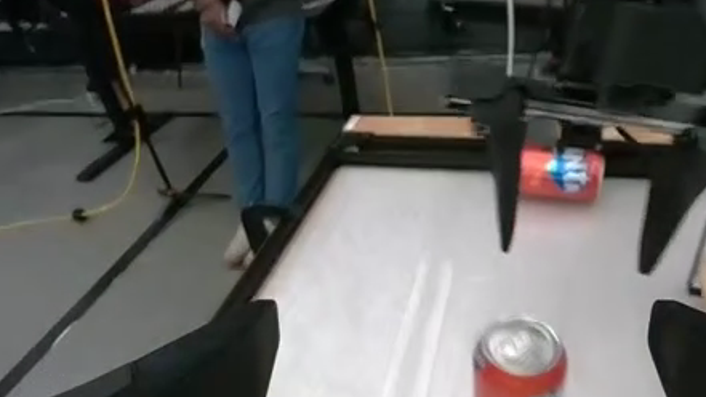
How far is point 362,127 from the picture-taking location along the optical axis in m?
0.886

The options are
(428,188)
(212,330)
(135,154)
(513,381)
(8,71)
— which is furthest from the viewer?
(8,71)

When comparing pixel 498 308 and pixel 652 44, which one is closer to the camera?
pixel 652 44

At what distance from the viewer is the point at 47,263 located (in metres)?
2.194

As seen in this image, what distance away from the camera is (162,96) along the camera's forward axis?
11.532ft

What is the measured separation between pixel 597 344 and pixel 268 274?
0.375m

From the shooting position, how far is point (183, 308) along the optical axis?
1.830m

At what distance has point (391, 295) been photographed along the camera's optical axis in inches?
22.31

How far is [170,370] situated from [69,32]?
256.5cm

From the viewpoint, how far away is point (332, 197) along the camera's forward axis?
0.741 meters

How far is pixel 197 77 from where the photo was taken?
12.131ft

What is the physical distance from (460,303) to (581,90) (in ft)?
1.075

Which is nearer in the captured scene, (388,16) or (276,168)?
(276,168)

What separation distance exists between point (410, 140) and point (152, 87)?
3.252 m

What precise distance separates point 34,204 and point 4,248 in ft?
1.087

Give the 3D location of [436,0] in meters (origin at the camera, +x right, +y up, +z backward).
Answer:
(0.171, 0.401, -1.063)

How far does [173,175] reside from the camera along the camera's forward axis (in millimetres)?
2617

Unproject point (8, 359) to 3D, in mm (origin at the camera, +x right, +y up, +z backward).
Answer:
(-1117, -529, -1783)

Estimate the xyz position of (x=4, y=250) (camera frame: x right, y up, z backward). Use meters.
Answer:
(-1.456, -0.224, -2.326)

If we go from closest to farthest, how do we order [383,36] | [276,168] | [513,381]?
[513,381] < [276,168] < [383,36]

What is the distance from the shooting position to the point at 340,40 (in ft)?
7.779

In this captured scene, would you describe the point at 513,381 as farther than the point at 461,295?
No

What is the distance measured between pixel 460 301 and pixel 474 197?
0.192 m
